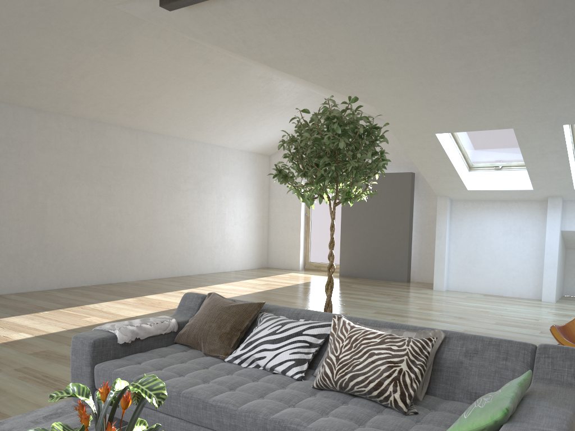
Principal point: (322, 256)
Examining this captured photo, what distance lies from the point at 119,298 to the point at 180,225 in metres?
3.04

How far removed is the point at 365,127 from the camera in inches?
129

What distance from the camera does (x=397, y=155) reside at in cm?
1052

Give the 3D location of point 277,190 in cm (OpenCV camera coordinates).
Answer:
(-109, -163, 1224)

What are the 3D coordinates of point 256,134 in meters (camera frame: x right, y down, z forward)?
(-1.42, -2.65, 10.80)

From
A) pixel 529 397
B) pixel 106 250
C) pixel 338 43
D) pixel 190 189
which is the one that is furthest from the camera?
pixel 190 189

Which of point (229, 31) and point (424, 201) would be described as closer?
point (229, 31)

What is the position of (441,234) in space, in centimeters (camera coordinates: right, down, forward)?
(216, -41, 905)

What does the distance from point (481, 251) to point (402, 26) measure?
15.7 ft

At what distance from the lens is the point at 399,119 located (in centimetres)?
689

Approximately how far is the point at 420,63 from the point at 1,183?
6.05m

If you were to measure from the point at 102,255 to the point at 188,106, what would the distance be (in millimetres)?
2995

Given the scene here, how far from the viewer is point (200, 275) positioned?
10.3m

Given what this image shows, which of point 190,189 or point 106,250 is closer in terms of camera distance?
point 106,250

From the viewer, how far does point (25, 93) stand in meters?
7.08

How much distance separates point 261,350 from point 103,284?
6918 mm

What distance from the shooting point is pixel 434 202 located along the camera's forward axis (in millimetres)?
10140

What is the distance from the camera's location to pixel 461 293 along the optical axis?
887 cm

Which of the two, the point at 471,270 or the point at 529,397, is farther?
the point at 471,270

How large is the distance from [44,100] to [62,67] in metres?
0.89

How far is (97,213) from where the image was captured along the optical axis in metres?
8.50

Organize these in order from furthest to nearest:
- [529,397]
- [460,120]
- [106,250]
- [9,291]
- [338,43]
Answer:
[106,250]
[9,291]
[460,120]
[338,43]
[529,397]

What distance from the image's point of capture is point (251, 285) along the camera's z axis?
29.6 feet
